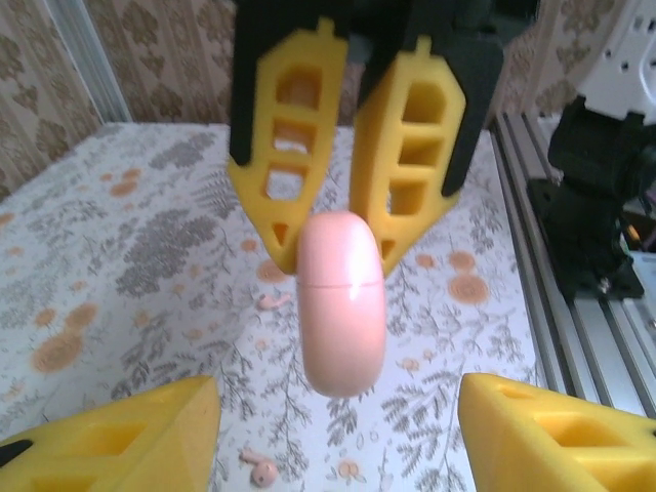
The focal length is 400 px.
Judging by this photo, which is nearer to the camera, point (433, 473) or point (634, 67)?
point (433, 473)

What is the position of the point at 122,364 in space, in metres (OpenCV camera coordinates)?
(-0.190, 0.107, 0.360)

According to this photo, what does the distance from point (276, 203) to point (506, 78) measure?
66.6 cm

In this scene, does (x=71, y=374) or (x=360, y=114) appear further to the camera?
(x=71, y=374)

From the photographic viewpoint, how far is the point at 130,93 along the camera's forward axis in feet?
2.55

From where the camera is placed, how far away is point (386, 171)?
10.4 centimetres

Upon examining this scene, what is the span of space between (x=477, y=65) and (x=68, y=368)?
0.41 m

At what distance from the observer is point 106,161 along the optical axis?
25.67 inches

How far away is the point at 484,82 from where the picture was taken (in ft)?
0.32

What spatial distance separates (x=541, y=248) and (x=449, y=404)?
218 mm

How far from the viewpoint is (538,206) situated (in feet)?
1.55

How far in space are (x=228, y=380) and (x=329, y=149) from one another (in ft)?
0.96

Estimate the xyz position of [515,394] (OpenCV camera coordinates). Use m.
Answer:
(0.036, 0.029, 0.078)

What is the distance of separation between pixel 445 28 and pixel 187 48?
0.73 meters

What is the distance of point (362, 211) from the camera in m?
0.11

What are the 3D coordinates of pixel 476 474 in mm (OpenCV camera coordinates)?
(30, 47, 81)

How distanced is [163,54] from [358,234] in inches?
30.16

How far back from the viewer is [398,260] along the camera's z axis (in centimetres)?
11.6

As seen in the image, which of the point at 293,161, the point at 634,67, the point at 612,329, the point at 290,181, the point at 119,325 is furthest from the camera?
the point at 290,181

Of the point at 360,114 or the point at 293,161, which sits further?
the point at 360,114

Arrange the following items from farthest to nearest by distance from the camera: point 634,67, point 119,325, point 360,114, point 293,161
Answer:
point 119,325
point 634,67
point 360,114
point 293,161

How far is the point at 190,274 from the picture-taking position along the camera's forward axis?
441mm

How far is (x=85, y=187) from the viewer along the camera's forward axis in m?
0.60
